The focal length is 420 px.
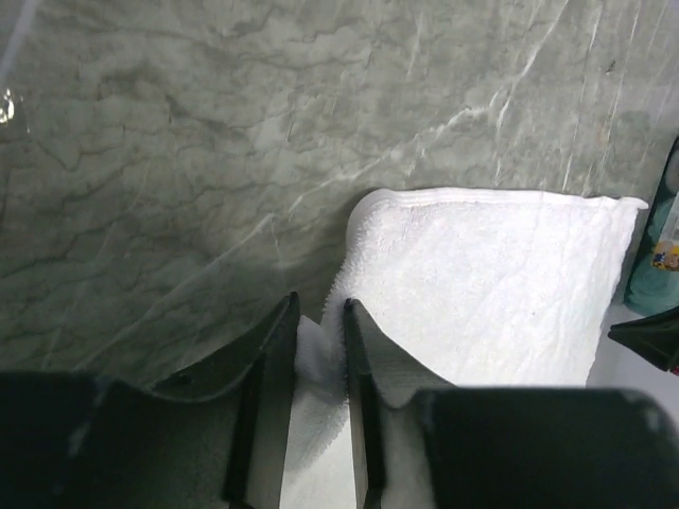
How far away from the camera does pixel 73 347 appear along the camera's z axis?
0.389ft

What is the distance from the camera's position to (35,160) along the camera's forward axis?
3.96 inches

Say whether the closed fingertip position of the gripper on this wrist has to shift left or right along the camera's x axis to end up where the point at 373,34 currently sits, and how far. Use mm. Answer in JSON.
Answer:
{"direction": "right", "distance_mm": 20}

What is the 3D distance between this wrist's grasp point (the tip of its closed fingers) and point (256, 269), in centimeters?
2.9

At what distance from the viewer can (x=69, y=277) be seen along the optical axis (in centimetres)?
11.3

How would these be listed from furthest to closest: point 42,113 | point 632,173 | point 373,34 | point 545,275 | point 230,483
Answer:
point 632,173 > point 545,275 > point 373,34 > point 42,113 > point 230,483

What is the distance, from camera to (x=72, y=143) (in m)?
0.105

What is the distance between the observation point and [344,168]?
173 mm

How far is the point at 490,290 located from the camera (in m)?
0.305

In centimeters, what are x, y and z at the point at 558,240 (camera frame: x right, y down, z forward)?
(20.2, -1.6, 37.9)

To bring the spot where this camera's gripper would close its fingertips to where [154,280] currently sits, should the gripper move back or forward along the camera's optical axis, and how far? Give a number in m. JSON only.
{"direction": "back", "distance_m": 0.019}

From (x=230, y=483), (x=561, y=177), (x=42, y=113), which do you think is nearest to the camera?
(x=230, y=483)

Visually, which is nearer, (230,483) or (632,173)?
(230,483)

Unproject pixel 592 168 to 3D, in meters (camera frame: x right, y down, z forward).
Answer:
(0.247, -0.087, 0.399)

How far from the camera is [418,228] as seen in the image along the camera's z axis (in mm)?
226

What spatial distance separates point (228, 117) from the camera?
132 mm

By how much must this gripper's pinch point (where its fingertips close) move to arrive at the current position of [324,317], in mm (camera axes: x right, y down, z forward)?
(0, 9, 36)

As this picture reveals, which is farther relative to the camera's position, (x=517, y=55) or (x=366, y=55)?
(x=517, y=55)

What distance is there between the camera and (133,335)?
130 millimetres

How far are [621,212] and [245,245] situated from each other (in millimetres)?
526

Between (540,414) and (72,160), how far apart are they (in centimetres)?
11.8

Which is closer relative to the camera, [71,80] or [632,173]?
[71,80]

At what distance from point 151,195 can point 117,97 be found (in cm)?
2.8

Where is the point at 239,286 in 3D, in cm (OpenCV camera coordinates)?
(-3.6, 1.1, 15.3)

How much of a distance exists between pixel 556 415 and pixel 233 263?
0.129 metres

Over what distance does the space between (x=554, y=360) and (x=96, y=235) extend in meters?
0.500
